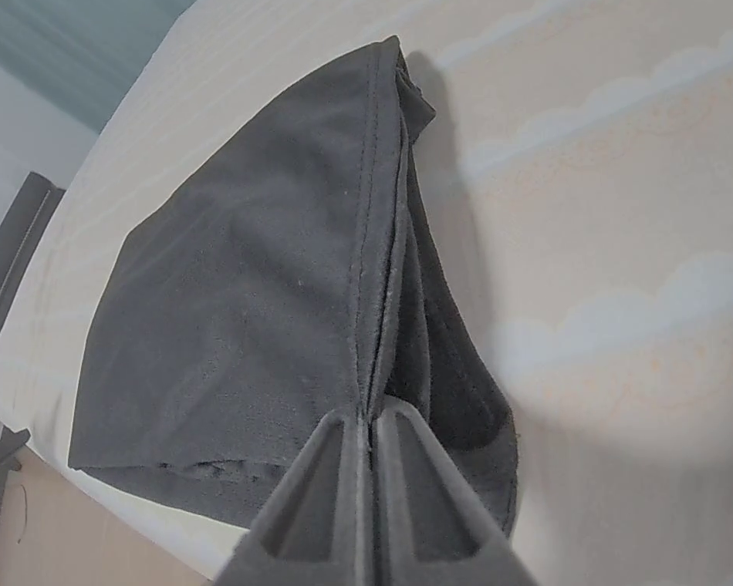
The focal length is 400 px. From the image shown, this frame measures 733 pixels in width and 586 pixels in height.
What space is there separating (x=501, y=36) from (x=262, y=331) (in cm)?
17.1

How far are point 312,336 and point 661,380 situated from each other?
0.332 ft

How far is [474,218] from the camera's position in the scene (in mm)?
139

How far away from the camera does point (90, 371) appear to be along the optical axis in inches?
10.09

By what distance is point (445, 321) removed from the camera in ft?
0.389

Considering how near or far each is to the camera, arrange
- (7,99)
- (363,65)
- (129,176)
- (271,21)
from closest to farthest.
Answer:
(363,65), (271,21), (129,176), (7,99)

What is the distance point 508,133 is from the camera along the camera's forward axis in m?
0.141

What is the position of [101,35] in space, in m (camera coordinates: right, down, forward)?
(-1.338, -1.204, 1.476)

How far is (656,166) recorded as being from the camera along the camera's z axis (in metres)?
0.102

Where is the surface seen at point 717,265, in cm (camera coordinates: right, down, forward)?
(9.1, -0.2, 8.5)

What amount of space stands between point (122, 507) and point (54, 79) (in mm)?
2579

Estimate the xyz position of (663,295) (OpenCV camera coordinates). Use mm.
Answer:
(78, 4, 93)

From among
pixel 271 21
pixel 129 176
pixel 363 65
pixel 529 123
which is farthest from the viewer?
pixel 129 176

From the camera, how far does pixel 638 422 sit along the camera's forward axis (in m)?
0.088

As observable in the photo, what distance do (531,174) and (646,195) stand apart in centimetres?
4.0

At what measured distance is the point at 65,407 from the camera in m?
0.308

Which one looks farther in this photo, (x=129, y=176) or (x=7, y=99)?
(x=7, y=99)

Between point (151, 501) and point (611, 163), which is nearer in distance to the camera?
point (611, 163)

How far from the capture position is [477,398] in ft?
0.353

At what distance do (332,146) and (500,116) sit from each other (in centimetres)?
7.2

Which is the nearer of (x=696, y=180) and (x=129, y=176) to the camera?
(x=696, y=180)

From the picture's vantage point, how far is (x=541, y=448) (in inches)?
3.98

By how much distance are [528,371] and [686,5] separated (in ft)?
0.498
